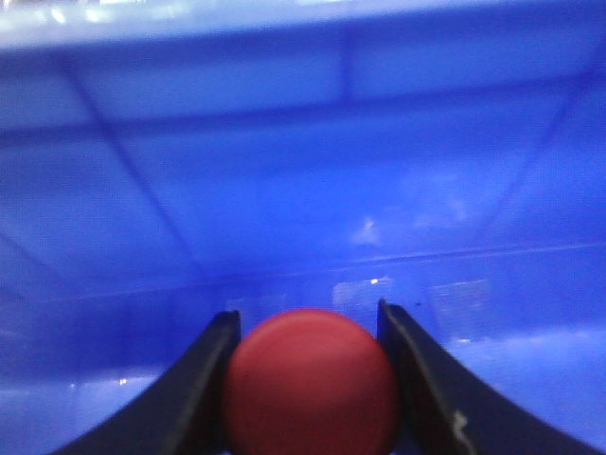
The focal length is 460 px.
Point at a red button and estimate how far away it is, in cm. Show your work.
Position in the image: (310, 389)
Edge pixels: (225, 382), (395, 382)
Apparent size = 395 - 225 = 170 px
Real size ≈ 3.5 cm
Distance from the camera = focal length × real size / apparent size = 460 × 3.5 / 170 = 9.5 cm
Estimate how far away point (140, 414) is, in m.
0.073
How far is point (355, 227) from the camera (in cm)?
19.0
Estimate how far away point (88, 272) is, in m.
0.201
